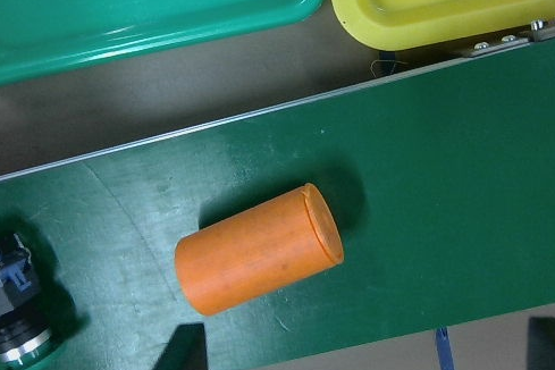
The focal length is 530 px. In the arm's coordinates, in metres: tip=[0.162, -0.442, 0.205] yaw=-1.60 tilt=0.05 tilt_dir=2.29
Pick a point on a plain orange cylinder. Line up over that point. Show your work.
Plain orange cylinder: pixel (283, 241)
Going straight down, the gripper lands at: (355, 207)
Error right in the picture ≈ -0.038 m
Error up in the picture ≈ -0.007 m
Picture right, in the arm's axes = (cos(yaw), sin(yaw)) = (cos(-1.60), sin(-1.60)) = (-0.029, -1.000)
Picture up, in the arm's axes = (-sin(yaw), cos(yaw)) = (1.000, -0.029)
Move = error right × picture right + error up × picture up = -0.038 × (-0.029, -1.000) + (-0.007) × (1.000, -0.029) = (-0.006, 0.038) m
New position = tip + move = (0.162, -0.442) + (-0.006, 0.038) = (0.156, -0.404) m
Length of the move = √((-0.006)² + 0.038²) = 0.038 m
Lined up to begin with (within 0.02 m)? 0.038 ≥ 0.02, so no
